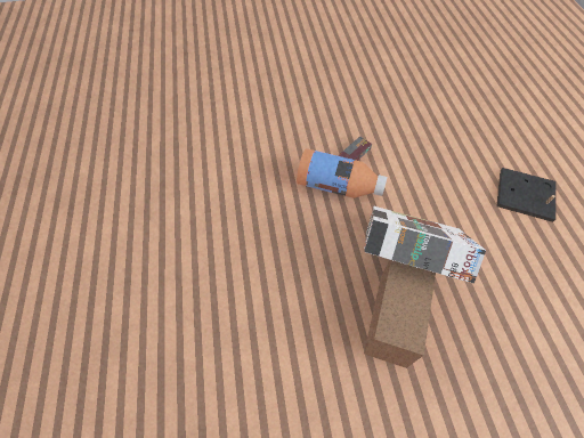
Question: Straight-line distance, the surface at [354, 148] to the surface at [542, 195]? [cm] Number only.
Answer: 29.9

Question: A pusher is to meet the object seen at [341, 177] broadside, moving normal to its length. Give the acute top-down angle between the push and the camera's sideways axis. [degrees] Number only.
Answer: 72

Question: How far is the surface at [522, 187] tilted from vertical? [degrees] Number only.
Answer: 89

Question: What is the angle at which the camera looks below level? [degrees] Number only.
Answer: 58

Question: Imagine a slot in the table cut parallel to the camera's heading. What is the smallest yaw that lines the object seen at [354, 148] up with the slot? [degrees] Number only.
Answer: 43

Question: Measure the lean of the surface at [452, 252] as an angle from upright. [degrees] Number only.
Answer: 48

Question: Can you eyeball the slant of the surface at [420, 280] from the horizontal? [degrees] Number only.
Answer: 0

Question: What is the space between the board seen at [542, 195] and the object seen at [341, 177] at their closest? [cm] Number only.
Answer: 17.6

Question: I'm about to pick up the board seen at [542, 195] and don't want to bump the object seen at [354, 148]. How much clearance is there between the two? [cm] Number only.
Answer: 21.1

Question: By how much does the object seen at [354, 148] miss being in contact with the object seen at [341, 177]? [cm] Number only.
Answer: 1.2

